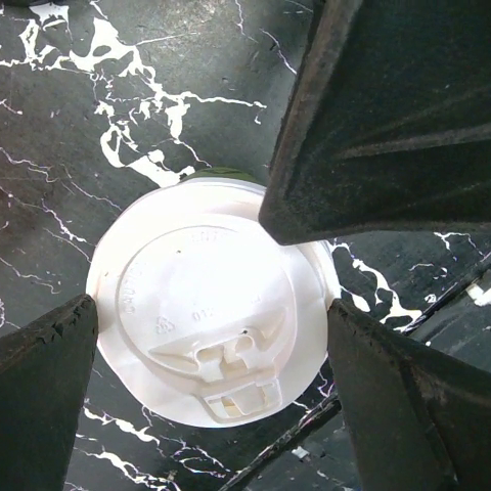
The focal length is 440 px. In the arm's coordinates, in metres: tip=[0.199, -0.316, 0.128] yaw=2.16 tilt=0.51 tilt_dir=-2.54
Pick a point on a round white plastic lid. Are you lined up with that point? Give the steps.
Round white plastic lid: pixel (215, 297)
Spot straight below the gripper: (211, 302)
Gap right in the image ~ 0.002 m
Gap up in the image ~ 0.003 m
Image right, in the arm's axes = (cos(yaw), sin(yaw)) = (cos(2.16), sin(2.16)) = (-0.556, 0.831)
Image up, in the arm's axes = (-sin(yaw), cos(yaw)) = (-0.831, -0.556)
Move = gap right * image right + gap up * image up = 0.002 * (-0.556, 0.831) + 0.003 * (-0.831, -0.556) = (-0.004, 0.000) m
Target = tip + move = (0.199, -0.316) + (-0.004, 0.000) = (0.195, -0.316) m
Length of the move = sqrt((-0.004)**2 + 0.000**2) = 0.004 m
Lined up (within 0.02 m)? 0.004 < 0.02, so yes
